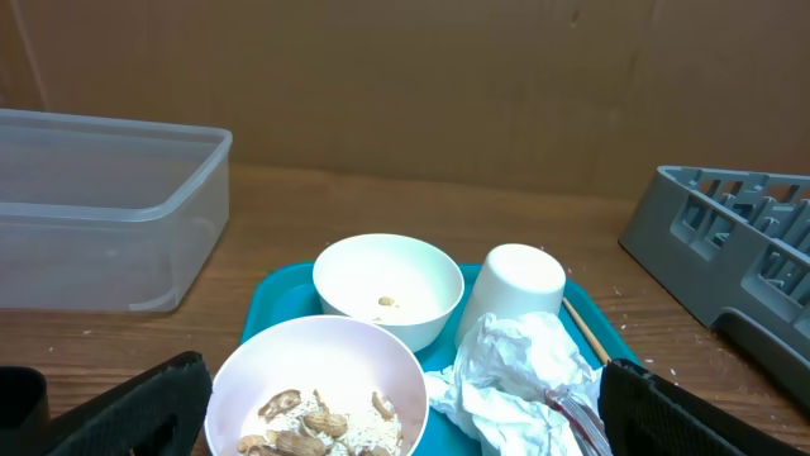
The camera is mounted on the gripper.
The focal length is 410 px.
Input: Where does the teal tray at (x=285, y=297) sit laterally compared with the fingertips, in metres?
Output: left by 0.105 metres
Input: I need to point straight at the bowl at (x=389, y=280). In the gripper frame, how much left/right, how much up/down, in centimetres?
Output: left by 1.5 centimetres and down by 13.1 centimetres
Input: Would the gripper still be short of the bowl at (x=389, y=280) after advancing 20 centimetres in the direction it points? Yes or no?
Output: yes
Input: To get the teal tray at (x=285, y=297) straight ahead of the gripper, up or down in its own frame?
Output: down
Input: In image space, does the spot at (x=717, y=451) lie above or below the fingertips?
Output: below
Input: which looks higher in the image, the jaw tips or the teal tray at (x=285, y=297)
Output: the teal tray at (x=285, y=297)
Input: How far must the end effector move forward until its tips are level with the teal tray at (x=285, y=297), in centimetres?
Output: 22.3 centimetres
